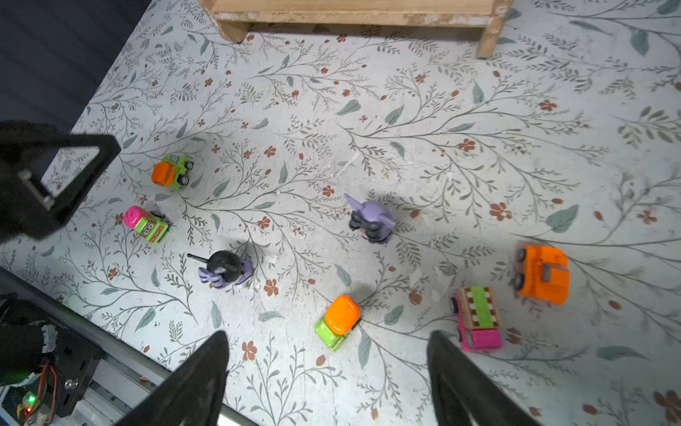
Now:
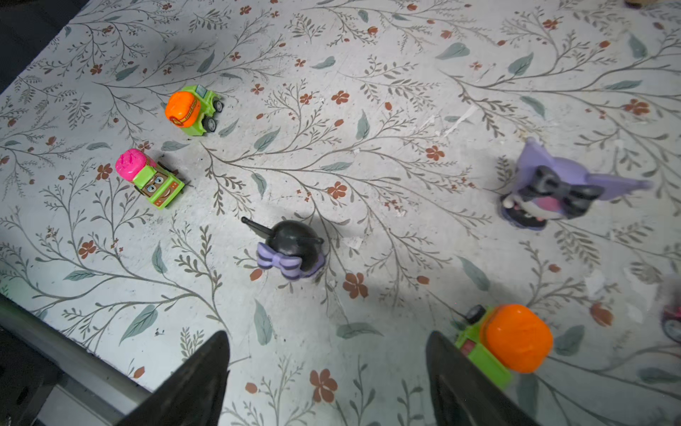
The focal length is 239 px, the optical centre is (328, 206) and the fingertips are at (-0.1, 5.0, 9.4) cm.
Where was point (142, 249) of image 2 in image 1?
[145, 271]
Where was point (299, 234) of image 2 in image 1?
[226, 259]
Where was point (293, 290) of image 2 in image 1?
[234, 292]
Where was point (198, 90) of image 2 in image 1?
[172, 159]
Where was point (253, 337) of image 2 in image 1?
[210, 324]
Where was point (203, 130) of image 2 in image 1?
[179, 185]
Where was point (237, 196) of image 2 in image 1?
[201, 231]
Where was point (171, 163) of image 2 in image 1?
[160, 210]
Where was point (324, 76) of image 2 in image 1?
[260, 135]
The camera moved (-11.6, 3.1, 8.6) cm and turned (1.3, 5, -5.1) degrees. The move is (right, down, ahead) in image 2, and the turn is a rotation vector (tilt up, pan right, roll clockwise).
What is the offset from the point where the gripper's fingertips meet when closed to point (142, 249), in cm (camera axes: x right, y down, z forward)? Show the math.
In image 1: (145, 271)
Lens distortion: small
Without the rotation = (145, 271) rotated by (-1.3, -5, 5.1) degrees = (102, 263)
Parallax in x = 102 - 142 = -40 px
Pixels from centre = 102 - 328 = -226 px
Depth = (focal length × move right - pixels from centre × move ahead) / parallax = (239 × (-11.6) - (-226) × 8.6) / (-40) = (-2772.4 - (-1943.6)) / (-40) = -828.8 / (-40) = 20.7 cm
Right of the camera ≈ -16.0 cm
Down from the camera ≈ 3.5 cm
From the fingertips = (right, down, depth) - fingertips = (-16.0, 3.5, 20.7) - (-0.1, 5.0, 9.4) = (-15.9, -1.5, 11.3) cm
If I closed now, would that point be between the fingertips? no
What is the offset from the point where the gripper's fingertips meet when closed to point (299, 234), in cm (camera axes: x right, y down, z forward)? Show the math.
In image 1: (226, 259)
Lens distortion: small
Without the rotation = (226, 259) rotated by (-1.3, -5, 5.1) degrees = (195, 256)
Parallax in x = 195 - 299 = -104 px
Pixels from centre = 195 - 328 = -133 px
Depth = (focal length × move right - pixels from centre × move ahead) / parallax = (239 × (-11.6) - (-133) × 8.6) / (-104) = (-2772.4 - (-1143.8)) / (-104) = -1628.6 / (-104) = 15.7 cm
Right of the camera = (x - centre x) × depth / focal length = (299 - 328) × 15.7 / 239 = -1.9 cm
Down from the camera = (y - centre y) × depth / focal length = (234 - 206) × 15.7 / 239 = 1.8 cm
From the fingertips = (right, down, depth) - fingertips = (-1.9, 1.8, 15.7) - (-0.1, 5.0, 9.4) = (-1.8, -3.2, 6.3) cm
If I closed now, would that point be between the fingertips? no
